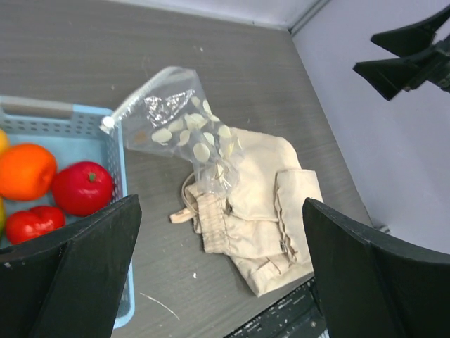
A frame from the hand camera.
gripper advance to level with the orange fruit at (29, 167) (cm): 13.9
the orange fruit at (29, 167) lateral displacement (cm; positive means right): -24.6
